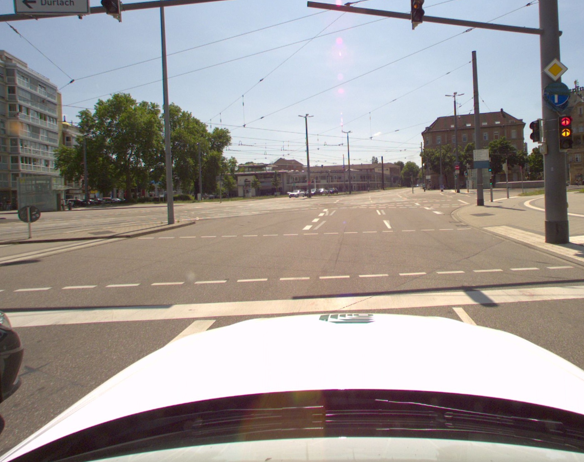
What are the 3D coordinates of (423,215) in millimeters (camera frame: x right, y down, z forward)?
(7034, -769, 16739)

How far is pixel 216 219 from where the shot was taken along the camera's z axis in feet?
61.0

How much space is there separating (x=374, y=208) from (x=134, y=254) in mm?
16324

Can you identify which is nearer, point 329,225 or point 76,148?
point 329,225

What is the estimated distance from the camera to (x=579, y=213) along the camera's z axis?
11987mm

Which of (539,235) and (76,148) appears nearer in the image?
(539,235)

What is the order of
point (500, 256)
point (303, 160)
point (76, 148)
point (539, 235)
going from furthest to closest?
point (76, 148), point (303, 160), point (539, 235), point (500, 256)

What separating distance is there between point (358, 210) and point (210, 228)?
9.98m

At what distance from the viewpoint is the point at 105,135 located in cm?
6469

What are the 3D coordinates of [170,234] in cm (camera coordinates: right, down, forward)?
(-427, 7, 1290)

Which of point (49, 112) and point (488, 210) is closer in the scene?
point (488, 210)

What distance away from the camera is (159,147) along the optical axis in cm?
6280

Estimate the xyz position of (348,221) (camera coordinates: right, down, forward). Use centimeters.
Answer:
(268, -42, 1511)

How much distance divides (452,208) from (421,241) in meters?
13.2

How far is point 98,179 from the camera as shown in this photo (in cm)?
5753

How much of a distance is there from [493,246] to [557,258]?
1.58 meters

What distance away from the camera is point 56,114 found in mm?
71327

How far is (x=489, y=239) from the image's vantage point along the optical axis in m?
8.87

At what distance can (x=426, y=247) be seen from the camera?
8164mm

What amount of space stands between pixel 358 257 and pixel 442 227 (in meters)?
6.05

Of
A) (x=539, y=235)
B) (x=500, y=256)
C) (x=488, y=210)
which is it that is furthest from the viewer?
(x=488, y=210)

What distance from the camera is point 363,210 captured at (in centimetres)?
2100

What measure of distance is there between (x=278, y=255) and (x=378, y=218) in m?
9.19
